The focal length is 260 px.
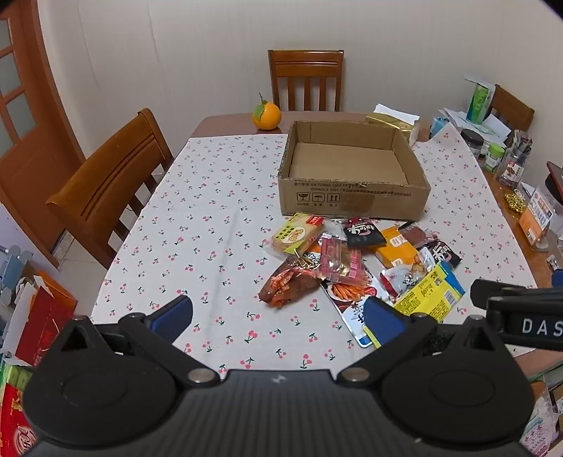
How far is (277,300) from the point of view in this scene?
12.53 inches

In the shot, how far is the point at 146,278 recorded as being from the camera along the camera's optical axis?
376mm

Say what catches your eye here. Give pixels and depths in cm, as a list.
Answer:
- yellow-and-blue packet [429,295]: 30.8 cm
- orange packet [396,248]: 35.6 cm
- red-brown packet [286,287]: 33.9 cm
- pink strip packet [337,262]: 34.0 cm

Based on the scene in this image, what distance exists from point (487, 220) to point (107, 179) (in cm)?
82.1

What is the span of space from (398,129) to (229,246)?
17.81 inches

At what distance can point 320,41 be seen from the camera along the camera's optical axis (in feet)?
3.48

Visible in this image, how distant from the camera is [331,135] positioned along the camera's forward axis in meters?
0.57

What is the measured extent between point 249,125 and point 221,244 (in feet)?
1.47

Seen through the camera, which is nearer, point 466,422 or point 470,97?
point 466,422

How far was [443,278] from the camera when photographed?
323mm

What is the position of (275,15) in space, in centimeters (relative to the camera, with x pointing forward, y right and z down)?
(97.1, -1.4, -111.5)

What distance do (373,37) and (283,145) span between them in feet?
3.33

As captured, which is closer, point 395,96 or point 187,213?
point 187,213

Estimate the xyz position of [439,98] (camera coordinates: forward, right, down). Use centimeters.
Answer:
(118.0, 95.4, -81.8)

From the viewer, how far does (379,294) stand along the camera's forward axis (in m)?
0.33

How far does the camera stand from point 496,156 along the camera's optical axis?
1.612ft

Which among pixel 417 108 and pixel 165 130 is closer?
pixel 417 108

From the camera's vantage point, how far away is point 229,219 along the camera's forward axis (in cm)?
45.1
